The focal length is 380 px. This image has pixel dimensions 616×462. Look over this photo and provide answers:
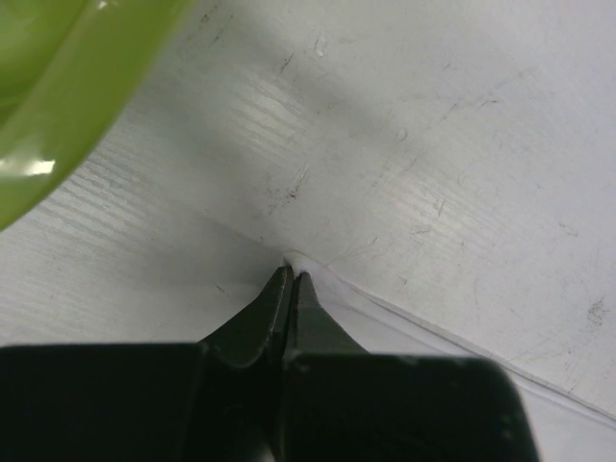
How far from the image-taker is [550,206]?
17.5 centimetres

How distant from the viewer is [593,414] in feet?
0.817

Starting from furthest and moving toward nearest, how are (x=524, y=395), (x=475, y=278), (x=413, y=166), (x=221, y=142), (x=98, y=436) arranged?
(x=524, y=395) > (x=475, y=278) > (x=413, y=166) > (x=221, y=142) > (x=98, y=436)

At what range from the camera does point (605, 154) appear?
0.172 metres

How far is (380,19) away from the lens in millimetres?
127

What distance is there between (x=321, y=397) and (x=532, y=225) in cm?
18.1

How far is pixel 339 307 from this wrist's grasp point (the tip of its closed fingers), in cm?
2.9

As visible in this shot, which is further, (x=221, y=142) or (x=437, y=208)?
(x=437, y=208)

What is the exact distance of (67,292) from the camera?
13.3cm

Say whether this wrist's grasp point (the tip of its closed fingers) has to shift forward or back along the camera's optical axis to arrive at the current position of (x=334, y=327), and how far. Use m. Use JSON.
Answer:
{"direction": "back", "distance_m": 0.061}

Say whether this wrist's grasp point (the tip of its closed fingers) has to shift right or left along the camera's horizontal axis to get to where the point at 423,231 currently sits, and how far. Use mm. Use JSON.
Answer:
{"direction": "right", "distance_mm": 55}

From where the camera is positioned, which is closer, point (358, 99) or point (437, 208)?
point (358, 99)

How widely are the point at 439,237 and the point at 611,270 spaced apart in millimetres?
115

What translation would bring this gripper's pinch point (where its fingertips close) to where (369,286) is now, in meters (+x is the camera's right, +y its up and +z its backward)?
(0.032, -0.005, -0.015)

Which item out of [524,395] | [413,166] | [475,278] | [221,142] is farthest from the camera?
[524,395]

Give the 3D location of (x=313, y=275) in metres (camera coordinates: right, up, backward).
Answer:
(0.003, -0.017, -0.155)

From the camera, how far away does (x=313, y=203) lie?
144mm

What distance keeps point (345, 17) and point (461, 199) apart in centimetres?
8.6

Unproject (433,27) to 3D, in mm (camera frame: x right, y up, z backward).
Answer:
(45, 73, -132)

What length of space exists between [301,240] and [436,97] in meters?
0.074

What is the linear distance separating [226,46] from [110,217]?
6.8 centimetres

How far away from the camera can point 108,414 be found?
3.0 centimetres

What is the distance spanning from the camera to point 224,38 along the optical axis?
4.60 inches

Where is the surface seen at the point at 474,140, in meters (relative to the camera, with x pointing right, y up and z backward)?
(0.068, 0.039, -0.152)

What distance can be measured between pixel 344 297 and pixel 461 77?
9.9cm

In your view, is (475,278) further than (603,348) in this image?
No

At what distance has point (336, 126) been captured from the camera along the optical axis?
0.136m
